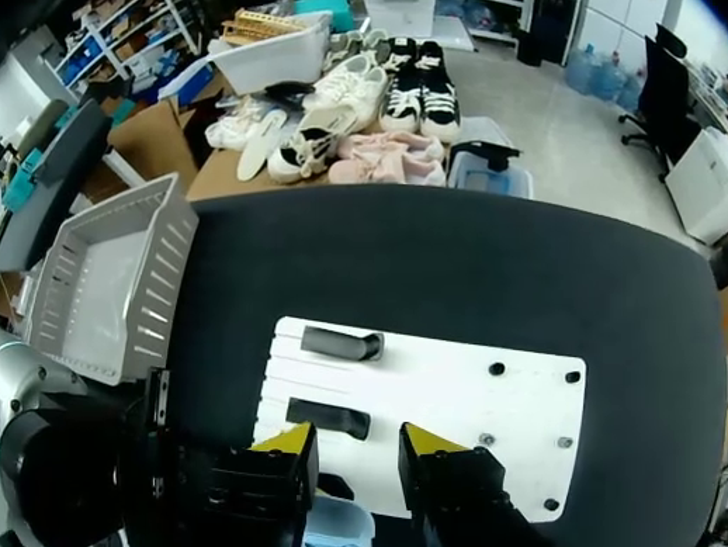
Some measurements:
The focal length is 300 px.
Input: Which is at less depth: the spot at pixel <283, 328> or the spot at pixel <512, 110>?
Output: The spot at pixel <283, 328>.
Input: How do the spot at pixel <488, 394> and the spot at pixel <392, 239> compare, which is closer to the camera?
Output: The spot at pixel <488, 394>.
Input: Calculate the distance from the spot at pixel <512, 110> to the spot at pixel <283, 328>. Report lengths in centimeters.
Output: 199.9 cm.
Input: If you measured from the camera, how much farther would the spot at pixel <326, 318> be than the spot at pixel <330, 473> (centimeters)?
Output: 6.8 cm.
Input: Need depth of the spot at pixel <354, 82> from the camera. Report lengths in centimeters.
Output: 70.5 cm.
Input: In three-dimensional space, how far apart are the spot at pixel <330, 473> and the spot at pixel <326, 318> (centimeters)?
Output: 14.1 cm.
